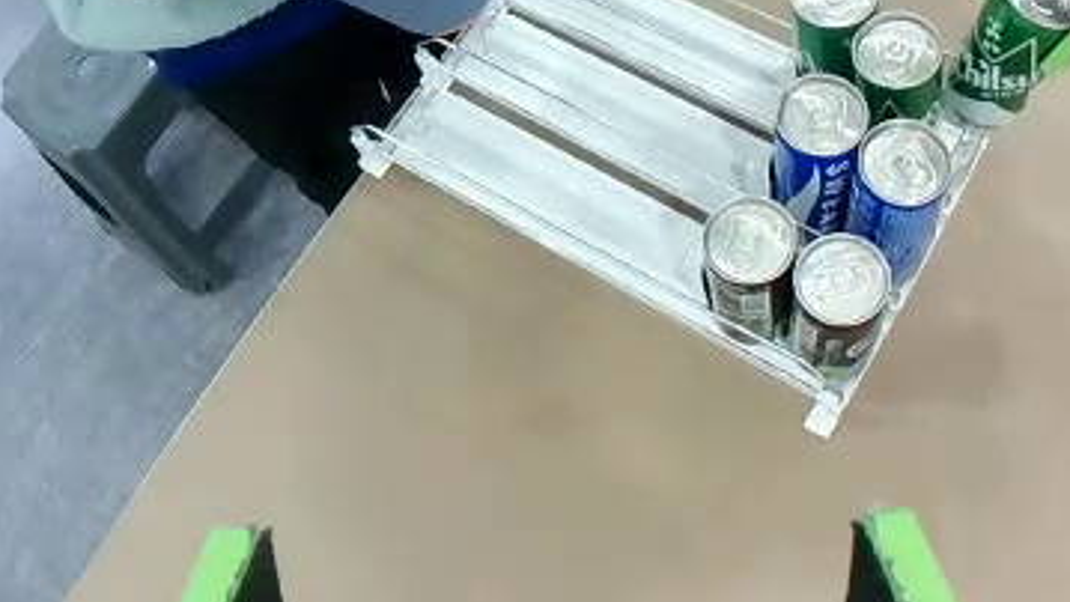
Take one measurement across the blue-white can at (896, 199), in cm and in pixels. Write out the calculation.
Real size ≈ 4.7 cm
Edge pixels: (856, 192), (941, 207)
Size in the image = √((941 - 856)² + (207 - 192)²) = 86 px
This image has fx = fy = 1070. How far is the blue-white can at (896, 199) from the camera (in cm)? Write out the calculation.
Distance = focal length × real size / size in the image = 1070 × 4.7 / 86 = 58.5 cm
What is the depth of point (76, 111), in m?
1.45
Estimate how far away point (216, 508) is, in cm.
68.2
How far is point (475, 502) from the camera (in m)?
0.66
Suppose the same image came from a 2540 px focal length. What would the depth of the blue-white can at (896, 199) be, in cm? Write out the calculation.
Distance = focal length × real size / size in the image = 2540 × 4.7 / 86 = 138.8 cm
